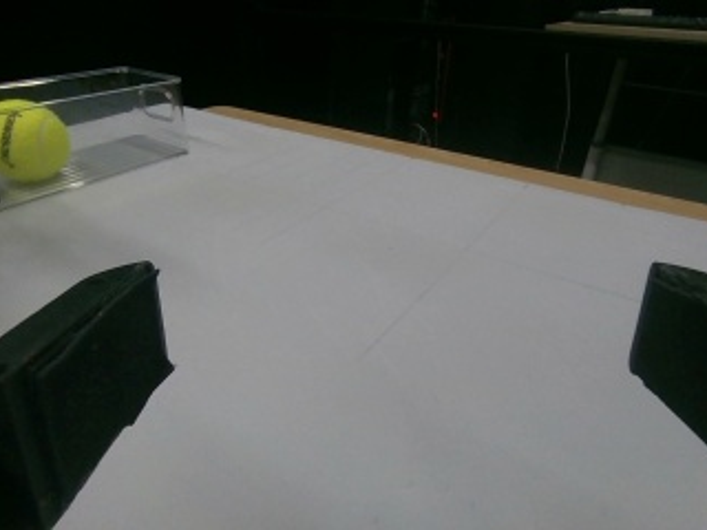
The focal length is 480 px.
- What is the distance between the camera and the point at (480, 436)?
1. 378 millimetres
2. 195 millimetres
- 2
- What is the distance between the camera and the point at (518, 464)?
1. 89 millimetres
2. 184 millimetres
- 2
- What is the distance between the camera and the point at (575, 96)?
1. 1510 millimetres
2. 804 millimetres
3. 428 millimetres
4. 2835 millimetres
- 1
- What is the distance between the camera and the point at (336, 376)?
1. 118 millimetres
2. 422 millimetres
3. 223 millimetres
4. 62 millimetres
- 3
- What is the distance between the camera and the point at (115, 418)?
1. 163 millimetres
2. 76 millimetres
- 2
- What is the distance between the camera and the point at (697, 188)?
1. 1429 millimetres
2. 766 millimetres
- 1
